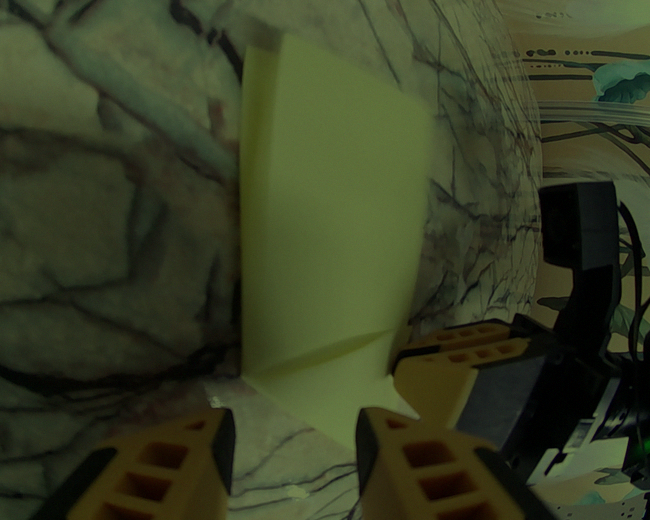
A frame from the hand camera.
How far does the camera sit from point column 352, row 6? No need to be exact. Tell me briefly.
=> Roughly 0.12m from the viewpoint.
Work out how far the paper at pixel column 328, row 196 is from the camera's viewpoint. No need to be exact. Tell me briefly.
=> Somewhere near 0.12m.
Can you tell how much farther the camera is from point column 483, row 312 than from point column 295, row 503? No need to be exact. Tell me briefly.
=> Point column 483, row 312 sits 0.17m further back.
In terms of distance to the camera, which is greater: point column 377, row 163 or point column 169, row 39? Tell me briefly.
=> Point column 377, row 163 is the farther one.
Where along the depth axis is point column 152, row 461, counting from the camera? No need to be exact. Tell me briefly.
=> Depth: 0.07m.
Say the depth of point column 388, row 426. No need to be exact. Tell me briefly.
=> The camera is 0.08m from point column 388, row 426.
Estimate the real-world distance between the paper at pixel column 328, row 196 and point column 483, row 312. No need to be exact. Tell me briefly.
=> 0.24m or so.
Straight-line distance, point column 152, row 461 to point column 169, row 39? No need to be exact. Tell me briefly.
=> About 0.10m.
